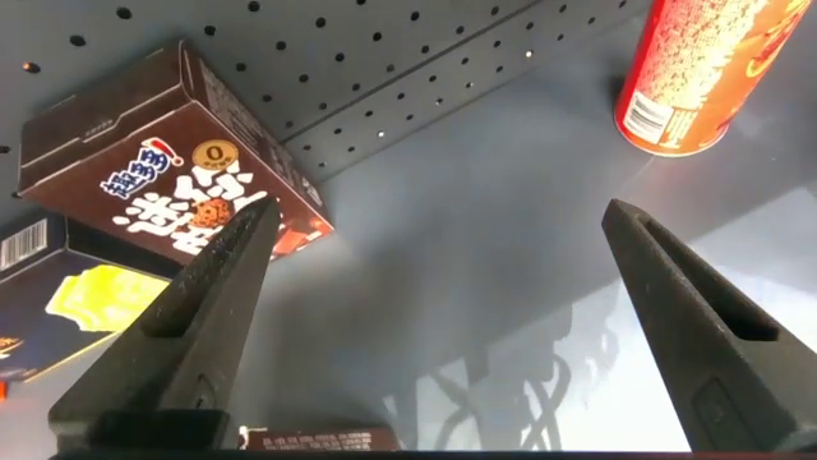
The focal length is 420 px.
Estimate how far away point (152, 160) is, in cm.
19.1
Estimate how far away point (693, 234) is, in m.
0.241
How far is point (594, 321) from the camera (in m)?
0.237
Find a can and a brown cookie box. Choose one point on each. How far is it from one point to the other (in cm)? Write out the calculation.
Can: at (710, 45), depth ≈ 18.8 cm
Brown cookie box: at (148, 155), depth ≈ 18.8 cm
Gap in the image plane ≈ 25.6 cm
Depth gap = 18.8 − 18.8 = 0.0 cm
Straight-line distance = √(gap in the image plane² + depth gap²) = √(25.6² + 0.0²) = 25.6 cm
